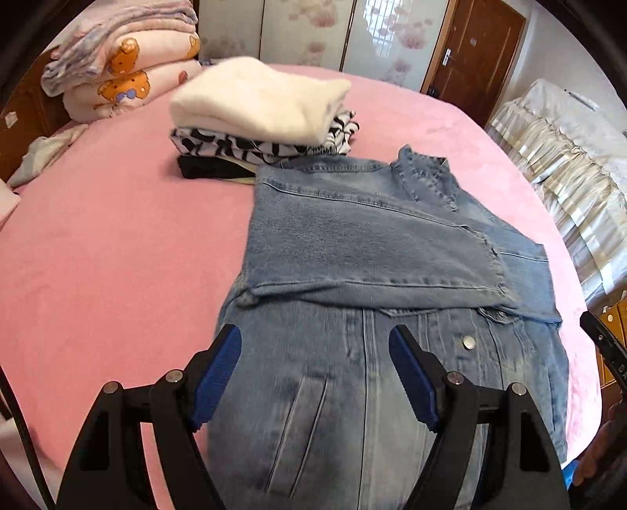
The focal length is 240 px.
In camera coordinates, the jacket seen at [392, 251] has a depth of 12 inches.
In terms of distance to the camera, between point [208, 168] and point [485, 338] the larger belongs to point [208, 168].
The estimated distance from point [497, 382] to the jacket seen at [392, 251] is 9 inches.
